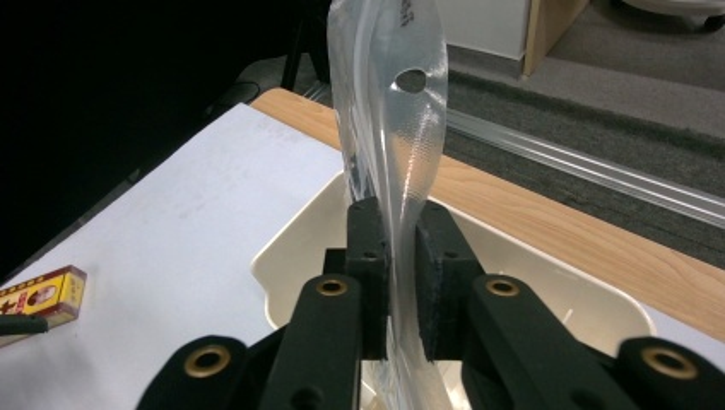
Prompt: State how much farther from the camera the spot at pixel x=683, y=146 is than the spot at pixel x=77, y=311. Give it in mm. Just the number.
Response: 631

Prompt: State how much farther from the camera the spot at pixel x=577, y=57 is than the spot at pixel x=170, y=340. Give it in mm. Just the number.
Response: 984

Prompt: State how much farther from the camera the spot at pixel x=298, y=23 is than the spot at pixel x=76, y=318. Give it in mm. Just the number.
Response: 1034

